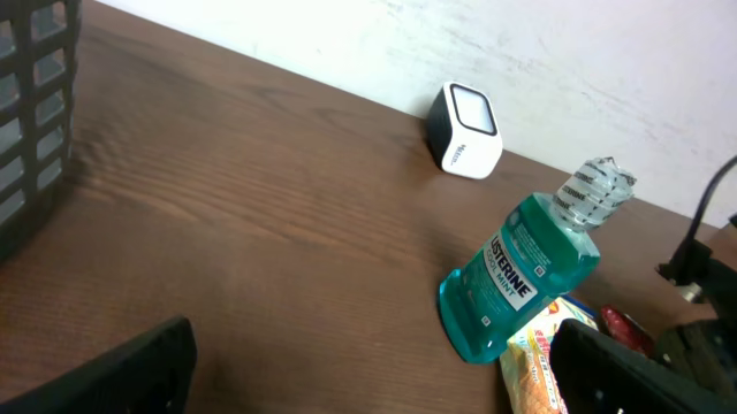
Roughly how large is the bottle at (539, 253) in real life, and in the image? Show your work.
Physical size ~ 17.7 cm
Opposite edges: (452, 341), (623, 170)
Size in the image = sqrt((623 - 452)**2 + (341 - 170)**2) = 242 px
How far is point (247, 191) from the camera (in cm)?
34.3
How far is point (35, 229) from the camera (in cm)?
24.0
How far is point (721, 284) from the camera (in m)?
0.312
